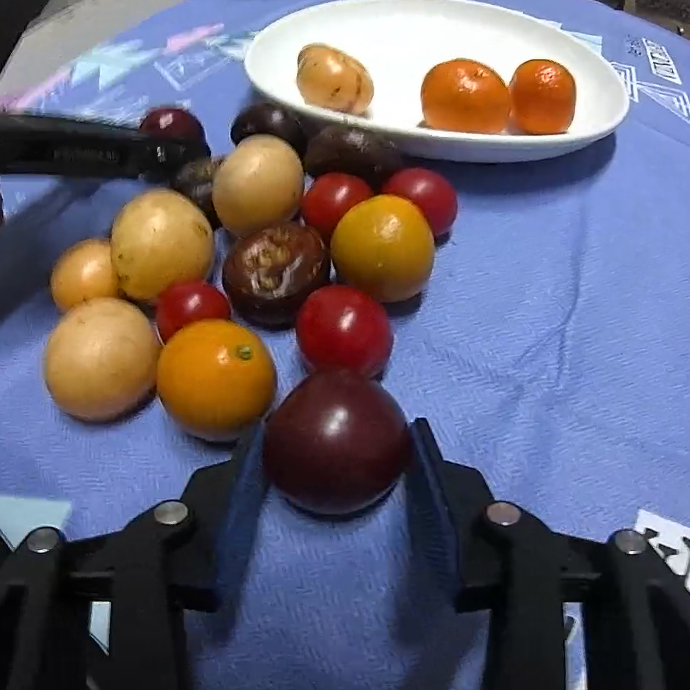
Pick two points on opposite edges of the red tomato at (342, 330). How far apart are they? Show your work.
Physical size ≈ 3.0 cm
Opposite edges: (295, 326), (392, 335)
Apparent size = √((392 − 295)² + (335 − 326)²) = 97 px
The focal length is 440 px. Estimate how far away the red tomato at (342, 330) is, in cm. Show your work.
Distance = focal length × physical size / apparent size = 440 × 3.0 / 97 = 13.6 cm
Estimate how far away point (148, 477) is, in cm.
13.1
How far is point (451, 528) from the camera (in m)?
0.073
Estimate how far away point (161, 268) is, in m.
0.146
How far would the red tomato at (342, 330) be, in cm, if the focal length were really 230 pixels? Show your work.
Distance = focal length × physical size / apparent size = 230 × 3.0 / 97 = 7.1 cm
